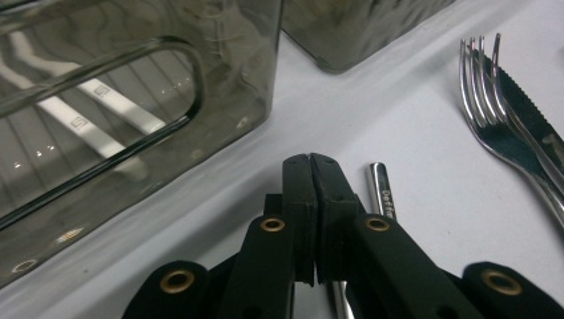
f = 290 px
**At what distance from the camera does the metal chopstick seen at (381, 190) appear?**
4.7in

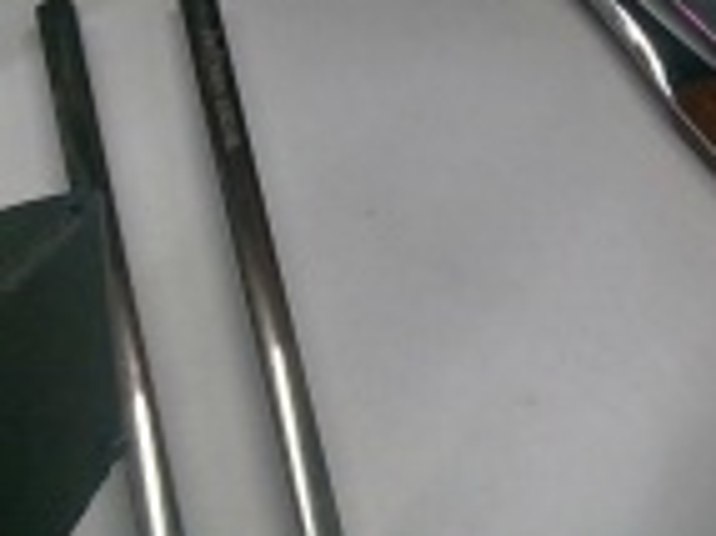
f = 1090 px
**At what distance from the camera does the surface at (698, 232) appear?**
6.8in

